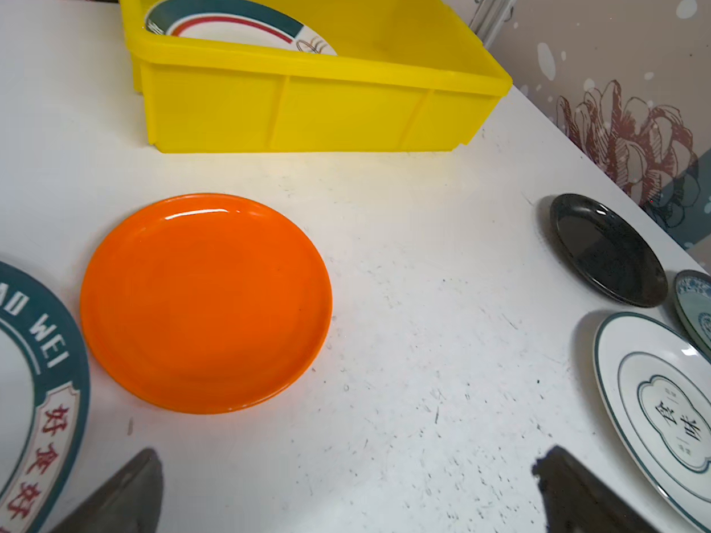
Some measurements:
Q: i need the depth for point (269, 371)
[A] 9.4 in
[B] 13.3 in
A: [A] 9.4 in
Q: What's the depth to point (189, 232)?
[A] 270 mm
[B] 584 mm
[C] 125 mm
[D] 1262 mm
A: [A] 270 mm
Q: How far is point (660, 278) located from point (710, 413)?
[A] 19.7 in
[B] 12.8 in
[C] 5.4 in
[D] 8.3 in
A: [C] 5.4 in
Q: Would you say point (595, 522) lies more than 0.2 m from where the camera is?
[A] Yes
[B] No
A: [B] No
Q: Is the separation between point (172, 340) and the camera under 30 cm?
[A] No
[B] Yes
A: [B] Yes
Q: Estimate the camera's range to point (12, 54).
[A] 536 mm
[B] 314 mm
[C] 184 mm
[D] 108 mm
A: [B] 314 mm
